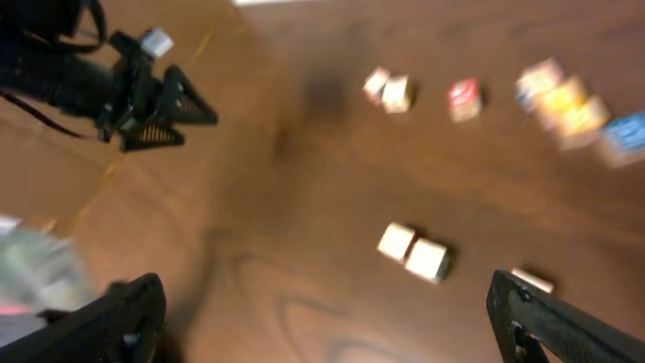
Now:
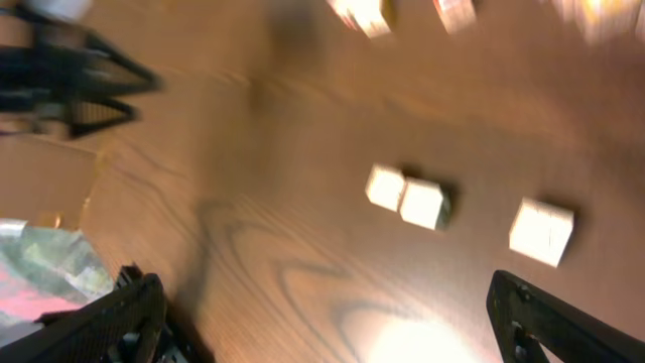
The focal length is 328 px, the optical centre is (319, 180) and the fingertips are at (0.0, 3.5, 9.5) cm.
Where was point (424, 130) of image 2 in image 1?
[431, 198]
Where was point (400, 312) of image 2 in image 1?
[395, 354]
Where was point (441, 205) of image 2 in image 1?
[443, 261]
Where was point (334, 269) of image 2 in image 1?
[335, 309]
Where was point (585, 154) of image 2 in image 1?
[560, 236]
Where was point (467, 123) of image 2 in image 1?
[467, 198]
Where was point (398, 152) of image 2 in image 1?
[406, 213]
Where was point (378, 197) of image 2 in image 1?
[386, 247]
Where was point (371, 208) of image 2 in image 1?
[377, 256]
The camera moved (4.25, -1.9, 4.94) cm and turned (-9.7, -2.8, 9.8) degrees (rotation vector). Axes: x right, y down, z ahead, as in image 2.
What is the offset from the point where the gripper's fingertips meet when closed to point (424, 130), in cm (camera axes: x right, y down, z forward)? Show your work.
Same point in image 1: (431, 198)
Lens distortion: small
With the camera's turn undone = (431, 198) rotated by (9.7, 2.8, -9.8) degrees = (447, 121)
Parallax in x = 447 - 424 = 23 px
Pixels from centre = 447 - 319 = 128 px
Depth = (focal length * move right - pixels from centre * move ahead) / parallax = (328 * 4.25 - 128 * 4.94) / 23 = (1394 - 632.32) / 23 = 761.68 / 23 = 33.1 cm
Right of the camera = (x - centre x) * depth / focal length = (424 - 319) * 33.1 / 328 = 10.6 cm
Down from the camera = (y - centre y) * depth / focal length = (130 - 180) * 33.1 / 328 = -5.0 cm
From the fingertips = (right, down, depth) - fingertips = (10.6, -5.0, 33.1) - (0.0, 3.5, 9.5) = (10.6, -8.5, 23.6) cm
If I closed now, would that point be between the fingertips? no
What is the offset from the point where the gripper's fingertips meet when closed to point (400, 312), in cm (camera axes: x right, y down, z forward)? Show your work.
Same point in image 1: (395, 354)
Lens distortion: small
With the camera's turn undone = (395, 354) rotated by (9.7, 2.8, -9.8) degrees = (429, 275)
Parallax in y = 275 - 312 = -37 px
Pixels from centre = 275 - 180 = 95 px
Depth = (focal length * move down - pixels from centre * move ahead) / parallax = (328 * (-1.9) - 95 * 4.94) / (-37) = (-623.2 - 469.3) / (-37) = -1092.5 / (-37) = 29.5 cm
Right of the camera = (x - centre x) * depth / focal length = (400 - 319) * 29.5 / 328 = 7.3 cm
Down from the camera = (y - centre y) * depth / focal length = (312 - 180) * 29.5 / 328 = 11.9 cm
From the fingertips = (right, down, depth) - fingertips = (7.3, 11.9, 29.5) - (0.0, 3.5, 9.5) = (7.3, 8.4, 20.0) cm
If I closed now, would that point be between the fingertips? no
